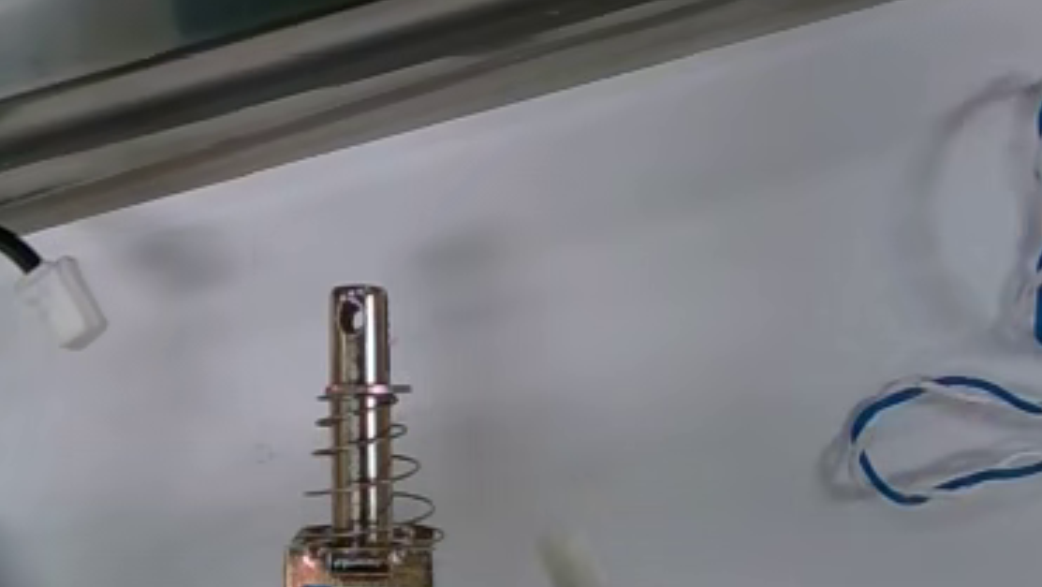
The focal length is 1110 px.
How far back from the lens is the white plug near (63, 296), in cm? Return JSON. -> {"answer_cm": 12.5}
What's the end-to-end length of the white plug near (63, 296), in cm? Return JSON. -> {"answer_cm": 1.0}
